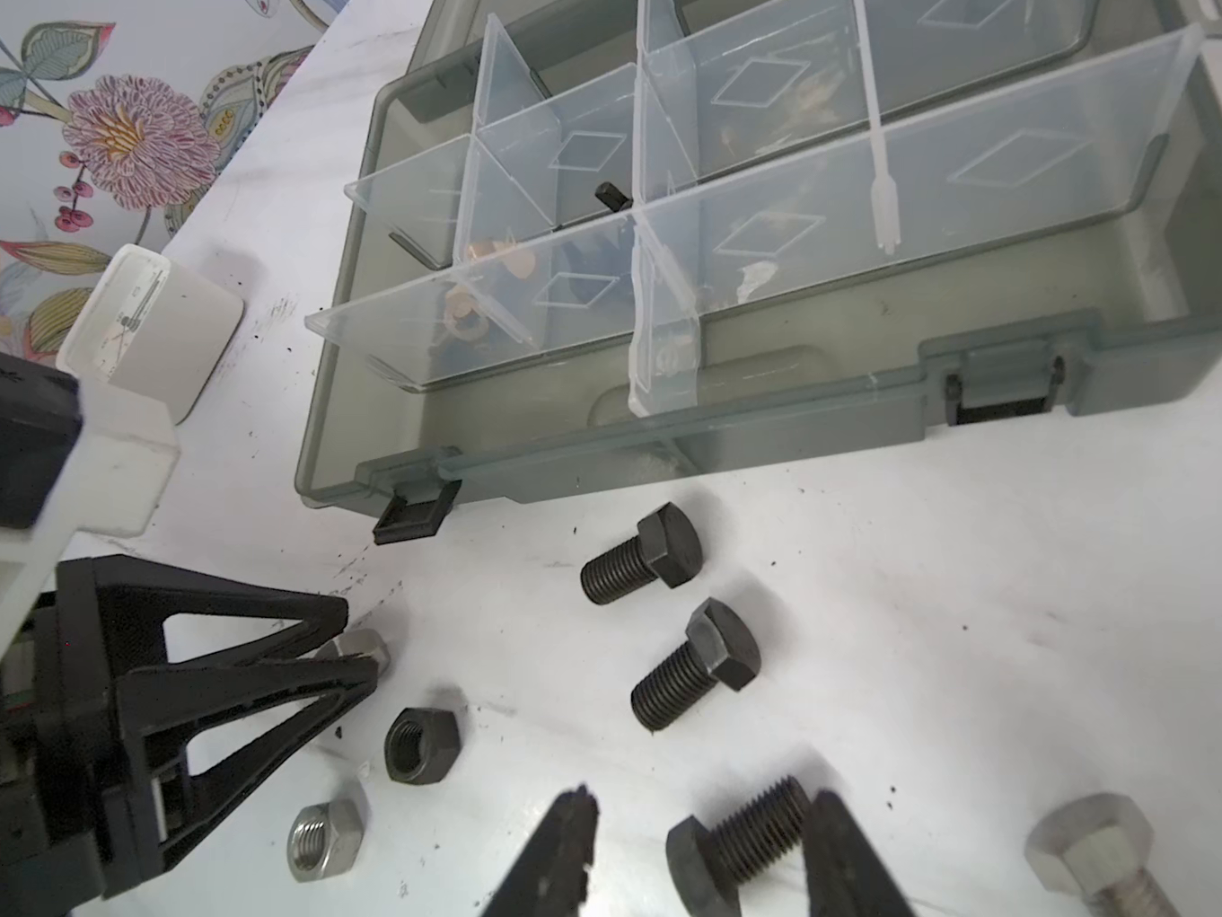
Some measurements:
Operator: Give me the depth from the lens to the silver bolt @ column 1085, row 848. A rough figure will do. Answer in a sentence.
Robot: The silver bolt @ column 1085, row 848 sits about 0.13 m away.
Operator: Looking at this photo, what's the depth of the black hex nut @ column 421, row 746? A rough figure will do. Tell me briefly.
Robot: Approximately 0.23 m.
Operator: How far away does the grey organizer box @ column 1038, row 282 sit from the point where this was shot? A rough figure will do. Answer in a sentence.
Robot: The camera is 0.19 m from the grey organizer box @ column 1038, row 282.
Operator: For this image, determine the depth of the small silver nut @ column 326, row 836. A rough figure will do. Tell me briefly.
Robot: 0.22 m.
